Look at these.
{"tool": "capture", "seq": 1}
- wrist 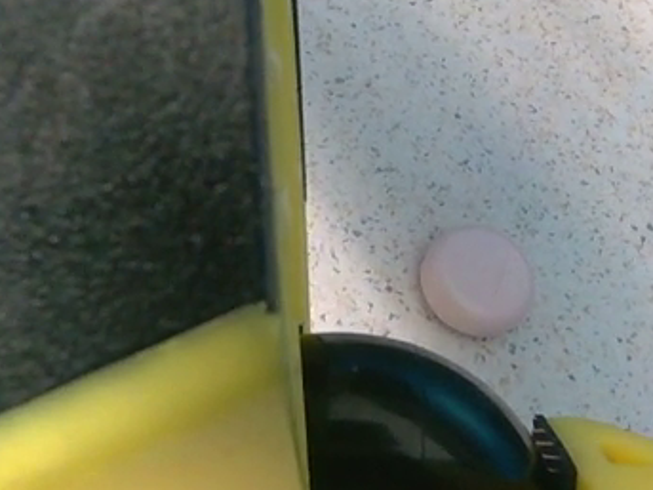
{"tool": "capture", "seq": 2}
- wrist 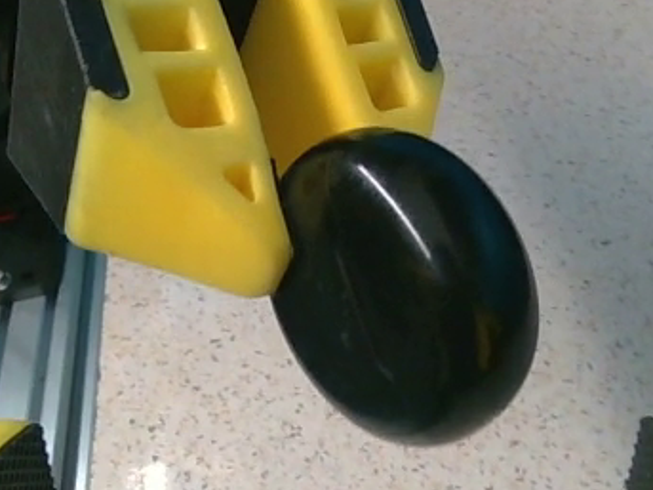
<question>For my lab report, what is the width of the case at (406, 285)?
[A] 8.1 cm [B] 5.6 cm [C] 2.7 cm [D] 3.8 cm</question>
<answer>D</answer>
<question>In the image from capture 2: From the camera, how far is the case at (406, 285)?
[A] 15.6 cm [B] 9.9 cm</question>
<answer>B</answer>
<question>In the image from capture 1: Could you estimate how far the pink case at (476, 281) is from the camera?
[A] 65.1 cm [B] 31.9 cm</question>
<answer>B</answer>
